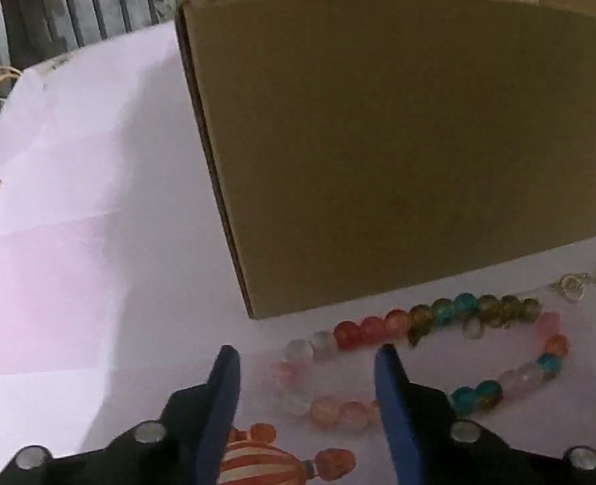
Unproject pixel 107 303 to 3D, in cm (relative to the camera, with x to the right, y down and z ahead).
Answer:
(-8.2, 2.6, 16.2)

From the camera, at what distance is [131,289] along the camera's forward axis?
16.7cm

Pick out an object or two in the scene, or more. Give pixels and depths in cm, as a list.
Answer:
- pink tablecloth (73, 265): 17.9 cm
- cardboard box (439, 131): 10.5 cm

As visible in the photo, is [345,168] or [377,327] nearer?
[345,168]

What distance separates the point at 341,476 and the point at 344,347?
47 mm

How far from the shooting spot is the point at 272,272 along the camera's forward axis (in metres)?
0.135

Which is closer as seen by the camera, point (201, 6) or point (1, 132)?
point (201, 6)

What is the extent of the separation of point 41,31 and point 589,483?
102.07 inches

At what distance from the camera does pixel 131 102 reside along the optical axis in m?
0.299

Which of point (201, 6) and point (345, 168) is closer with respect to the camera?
point (201, 6)

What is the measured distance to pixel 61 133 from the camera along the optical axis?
0.914 ft

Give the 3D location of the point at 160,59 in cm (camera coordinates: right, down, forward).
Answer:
(-13.7, -18.2, 36.4)

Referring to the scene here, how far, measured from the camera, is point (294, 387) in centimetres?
13.4

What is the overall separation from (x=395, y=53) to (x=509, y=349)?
0.114 m

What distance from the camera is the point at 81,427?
0.405 feet

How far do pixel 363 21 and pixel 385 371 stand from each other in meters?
0.082

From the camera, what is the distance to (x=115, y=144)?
0.253m

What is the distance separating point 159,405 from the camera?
13.0cm
